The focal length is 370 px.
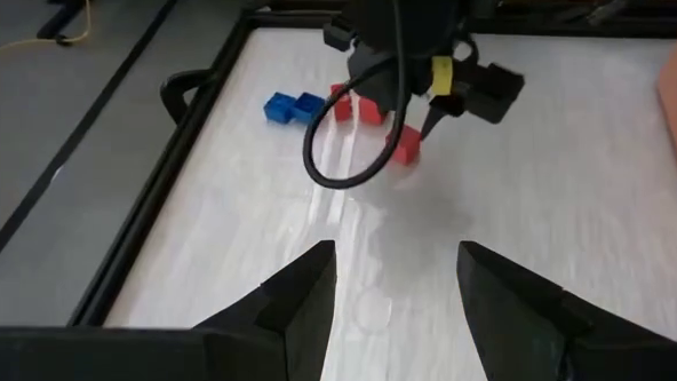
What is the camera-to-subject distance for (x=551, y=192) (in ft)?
1.270

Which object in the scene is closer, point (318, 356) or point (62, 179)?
point (318, 356)

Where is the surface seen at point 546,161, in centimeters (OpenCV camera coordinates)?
(23.5, -3.2, 40.9)

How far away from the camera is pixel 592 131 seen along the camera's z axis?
42.6 cm

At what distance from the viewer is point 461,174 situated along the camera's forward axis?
413 mm

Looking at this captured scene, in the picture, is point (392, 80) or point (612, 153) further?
point (612, 153)

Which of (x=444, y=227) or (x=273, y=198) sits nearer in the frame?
(x=444, y=227)

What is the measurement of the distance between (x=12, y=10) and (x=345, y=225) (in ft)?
11.416

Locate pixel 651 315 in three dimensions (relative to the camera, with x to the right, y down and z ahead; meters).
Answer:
(0.274, 0.109, 0.309)

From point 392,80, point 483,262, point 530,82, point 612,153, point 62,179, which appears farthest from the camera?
point 62,179

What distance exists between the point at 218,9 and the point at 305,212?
2.408 metres

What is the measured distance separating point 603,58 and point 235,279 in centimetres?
55.1

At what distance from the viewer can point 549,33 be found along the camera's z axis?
1.722ft

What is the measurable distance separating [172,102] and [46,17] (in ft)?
9.489

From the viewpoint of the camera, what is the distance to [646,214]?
36.0 cm

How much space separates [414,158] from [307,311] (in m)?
0.376

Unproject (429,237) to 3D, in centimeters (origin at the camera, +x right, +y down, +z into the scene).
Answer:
(9.3, 4.8, 37.5)

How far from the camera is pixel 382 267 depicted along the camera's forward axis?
1.195ft

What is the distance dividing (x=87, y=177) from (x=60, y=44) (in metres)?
1.240

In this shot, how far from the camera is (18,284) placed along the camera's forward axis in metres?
1.463

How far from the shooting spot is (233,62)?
0.569 metres

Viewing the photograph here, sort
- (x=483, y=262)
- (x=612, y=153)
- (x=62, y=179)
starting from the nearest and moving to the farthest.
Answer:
(x=483, y=262) → (x=612, y=153) → (x=62, y=179)

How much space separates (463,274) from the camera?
9.8cm
